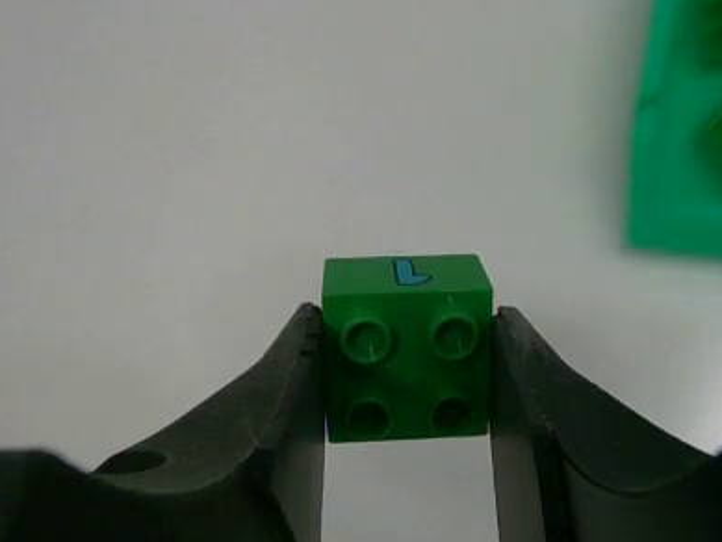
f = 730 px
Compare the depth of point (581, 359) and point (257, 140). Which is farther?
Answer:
Point (257, 140).
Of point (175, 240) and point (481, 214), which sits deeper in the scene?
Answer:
Point (175, 240).
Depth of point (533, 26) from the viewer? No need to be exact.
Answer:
About 16 inches.
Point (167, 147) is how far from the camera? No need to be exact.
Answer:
About 19 inches.
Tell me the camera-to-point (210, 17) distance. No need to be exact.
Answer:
About 20 inches.
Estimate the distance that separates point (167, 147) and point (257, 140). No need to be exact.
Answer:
About 3 inches.
